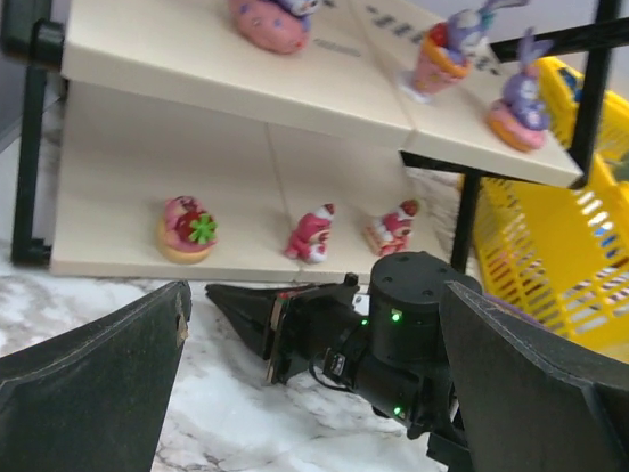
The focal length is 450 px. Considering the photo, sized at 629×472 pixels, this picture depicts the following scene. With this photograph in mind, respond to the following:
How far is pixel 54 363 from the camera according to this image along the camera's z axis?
0.084 metres

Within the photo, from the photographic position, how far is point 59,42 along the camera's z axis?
0.772 ft

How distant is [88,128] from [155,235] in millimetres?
142

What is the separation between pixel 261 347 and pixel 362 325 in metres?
0.086

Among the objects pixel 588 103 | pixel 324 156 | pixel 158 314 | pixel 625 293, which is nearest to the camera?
pixel 158 314

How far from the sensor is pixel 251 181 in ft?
1.725

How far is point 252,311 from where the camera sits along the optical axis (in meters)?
0.370

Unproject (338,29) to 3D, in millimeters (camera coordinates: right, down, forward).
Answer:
(22, -181, 388)

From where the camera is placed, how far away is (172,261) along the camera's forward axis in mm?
412

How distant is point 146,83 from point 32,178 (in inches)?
6.85

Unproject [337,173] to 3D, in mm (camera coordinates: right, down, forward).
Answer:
(32, -85, 609)

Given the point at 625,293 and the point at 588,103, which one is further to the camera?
the point at 588,103

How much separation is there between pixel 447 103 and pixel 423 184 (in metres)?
0.346

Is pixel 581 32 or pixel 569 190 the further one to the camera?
pixel 569 190

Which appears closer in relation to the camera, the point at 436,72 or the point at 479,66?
the point at 436,72

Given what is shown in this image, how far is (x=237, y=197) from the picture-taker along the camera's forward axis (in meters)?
0.502

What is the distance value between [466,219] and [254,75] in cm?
41.4

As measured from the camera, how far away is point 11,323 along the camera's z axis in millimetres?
355

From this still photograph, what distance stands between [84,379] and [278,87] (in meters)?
0.236

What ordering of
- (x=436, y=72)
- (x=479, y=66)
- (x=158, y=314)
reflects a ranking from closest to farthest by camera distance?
(x=158, y=314)
(x=436, y=72)
(x=479, y=66)

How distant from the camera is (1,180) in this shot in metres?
0.418

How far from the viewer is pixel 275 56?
12.23 inches

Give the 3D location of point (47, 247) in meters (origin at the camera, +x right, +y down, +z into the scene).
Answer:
(-0.225, 0.010, 0.382)
